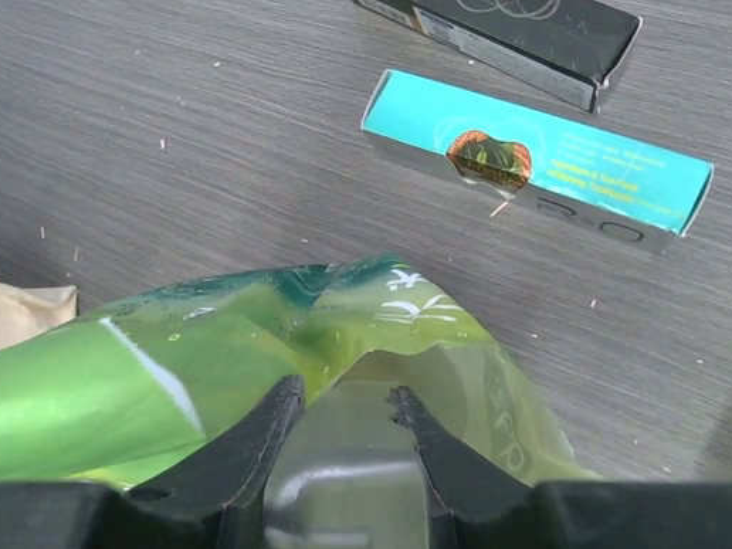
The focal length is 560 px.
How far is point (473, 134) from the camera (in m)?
0.31
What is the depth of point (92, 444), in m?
0.10
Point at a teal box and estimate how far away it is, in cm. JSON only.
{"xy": [634, 190], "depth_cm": 28.7}
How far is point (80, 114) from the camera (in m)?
0.45
